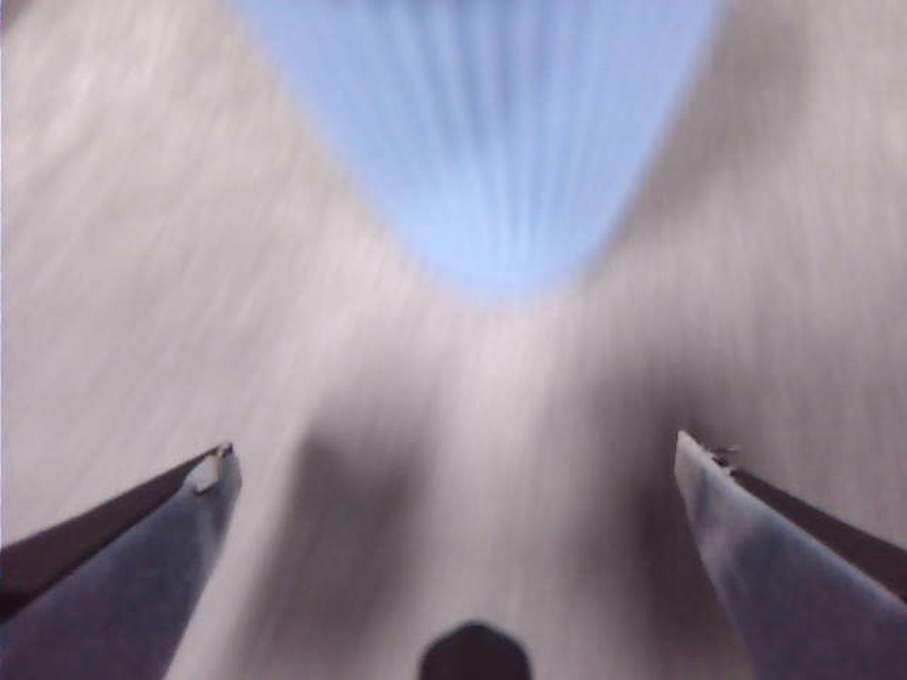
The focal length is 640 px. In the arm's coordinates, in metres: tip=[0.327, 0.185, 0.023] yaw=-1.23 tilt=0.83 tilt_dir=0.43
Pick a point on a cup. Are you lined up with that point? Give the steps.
Cup: pixel (489, 135)
Where the gripper would land if it went straight down: (468, 476)
Gap right in the picture ≈ 0.008 m
Gap up in the picture ≈ 0.028 m
Picture right, in the arm's axes = (cos(yaw), sin(yaw)) = (cos(-1.23), sin(-1.23)) = (0.334, -0.942)
Picture up, in the arm's axes = (-sin(yaw), cos(yaw)) = (0.942, 0.334)
Move = gap right * picture right + gap up * picture up = 0.008 * (0.334, -0.942) + 0.028 * (0.942, 0.334) = (0.029, 0.002) m
Goal = tip + move = (0.327, 0.185) + (0.029, 0.002) = (0.356, 0.187) m
Length of the move = sqrt(0.029^2 + 0.002^2) = 0.029 m
Lined up (within 0.02 m)? 0.029 >= 0.02, so no
